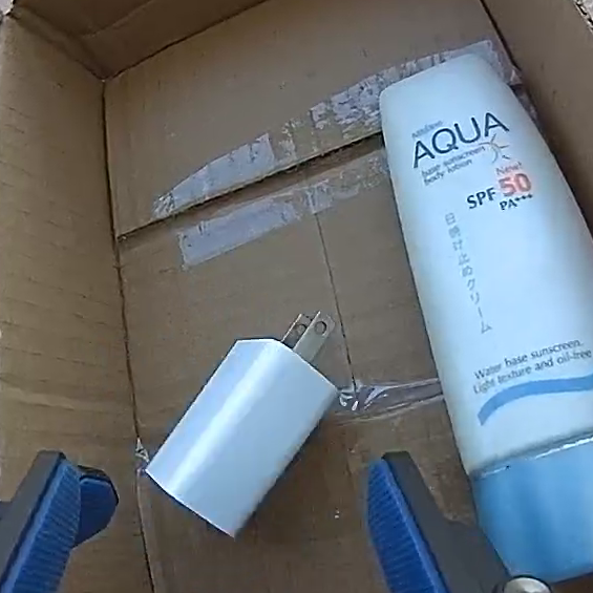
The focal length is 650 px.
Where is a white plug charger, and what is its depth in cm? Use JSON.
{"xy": [242, 447], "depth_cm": 16.7}
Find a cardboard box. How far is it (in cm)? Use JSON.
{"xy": [49, 223], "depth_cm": 21.4}
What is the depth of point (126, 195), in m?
0.242
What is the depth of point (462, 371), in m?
0.143
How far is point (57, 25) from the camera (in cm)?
23.8
